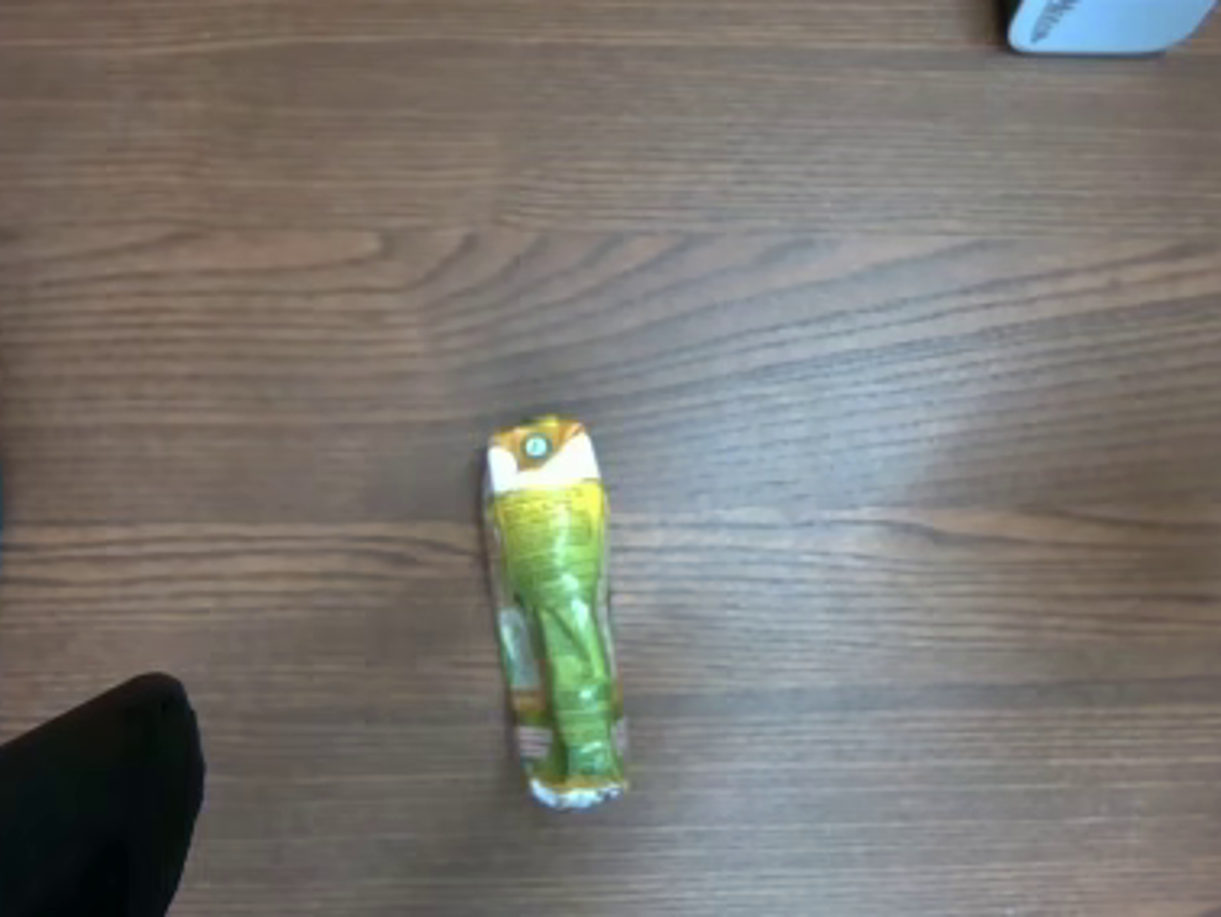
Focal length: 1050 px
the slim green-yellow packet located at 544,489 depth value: 37.7 centimeters.
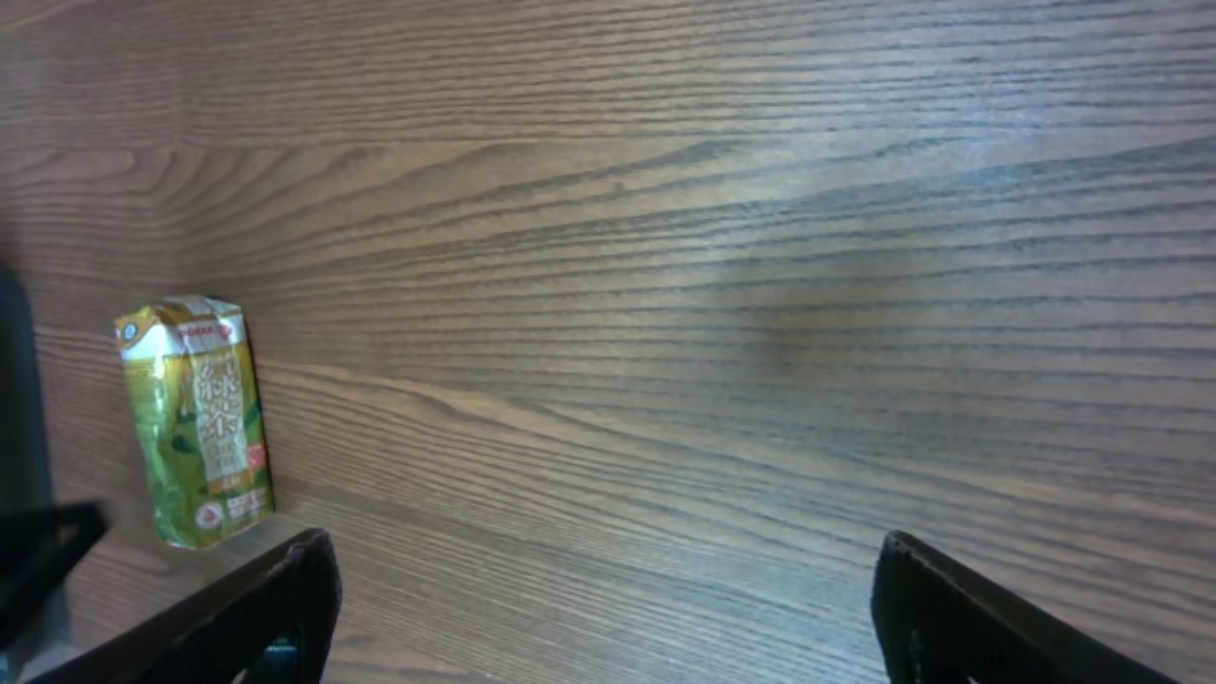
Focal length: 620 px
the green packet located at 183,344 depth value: 32.4 centimeters.
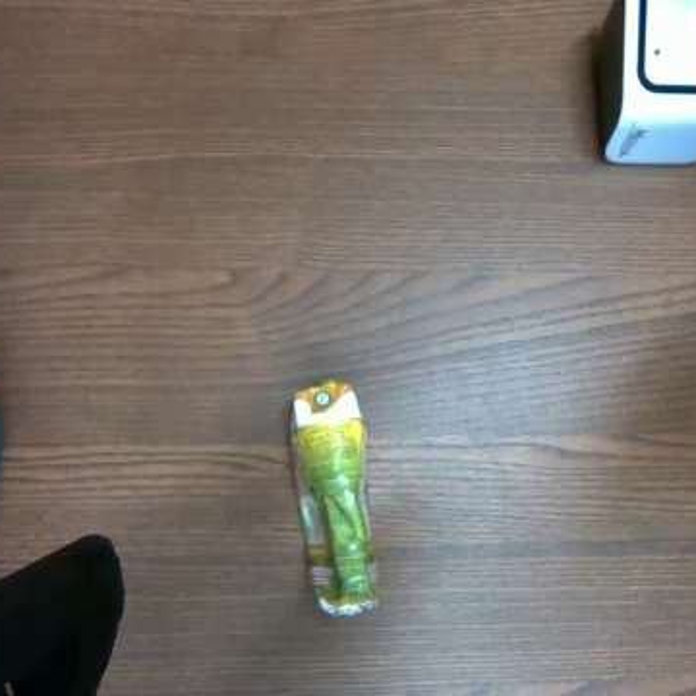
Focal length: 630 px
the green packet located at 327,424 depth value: 37.6 centimeters.
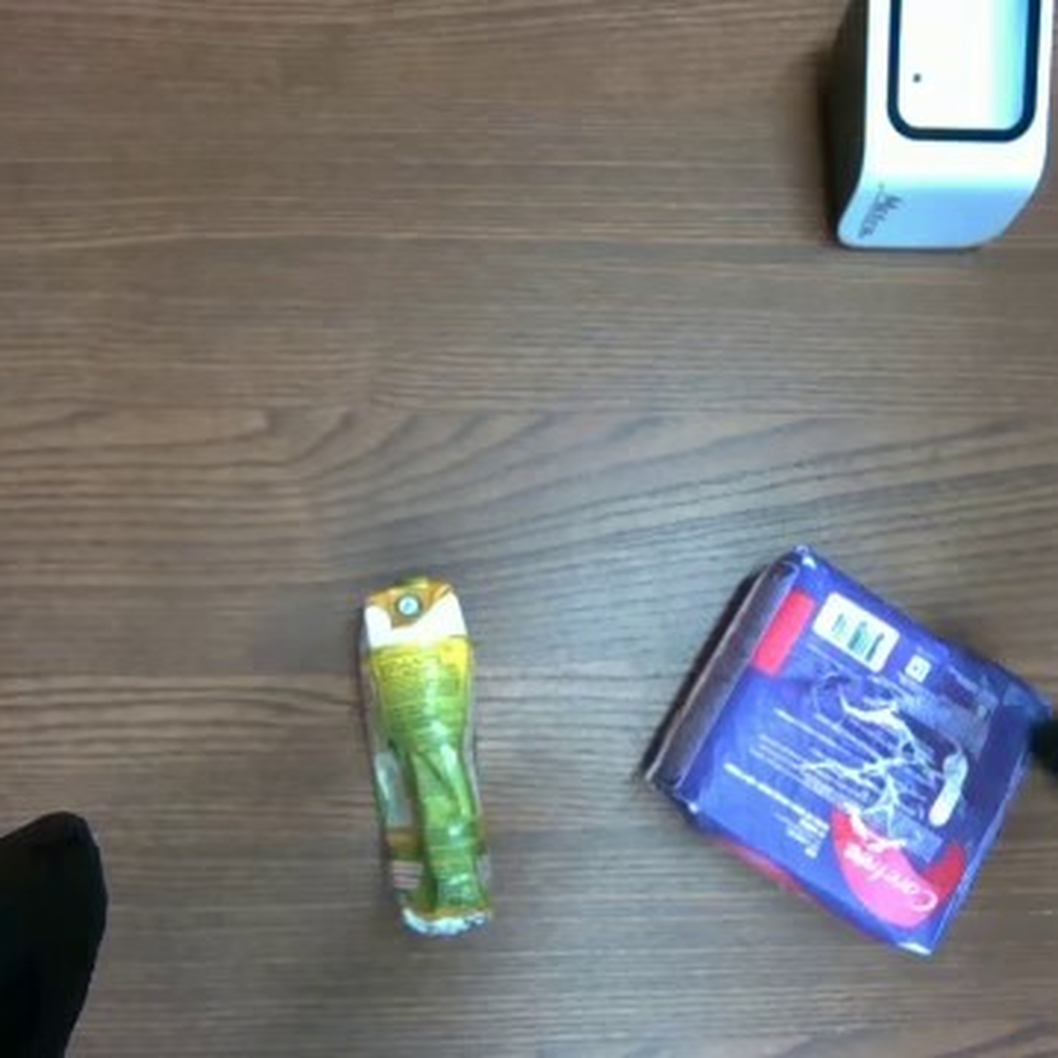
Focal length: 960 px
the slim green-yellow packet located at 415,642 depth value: 37.8 centimeters.
